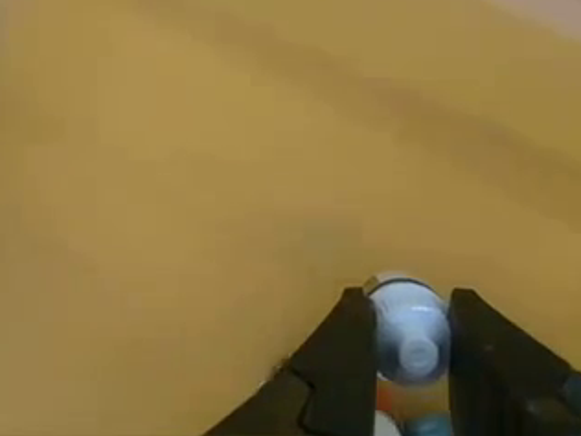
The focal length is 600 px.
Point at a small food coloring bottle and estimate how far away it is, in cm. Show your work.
Location: (409, 328)
Edges: (403, 277), (418, 382)
Size in the image = sqrt((418 - 403)^2 + (382 - 277)^2) = 106 px
True size: about 1.8 cm
Distance = focal length * true size / size in the image = 600 * 1.8 / 106 = 10.2 cm
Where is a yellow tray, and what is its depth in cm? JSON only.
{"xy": [144, 194], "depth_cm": 17.3}
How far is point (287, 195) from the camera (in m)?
0.17
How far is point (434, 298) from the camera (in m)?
0.10
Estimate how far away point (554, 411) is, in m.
0.06
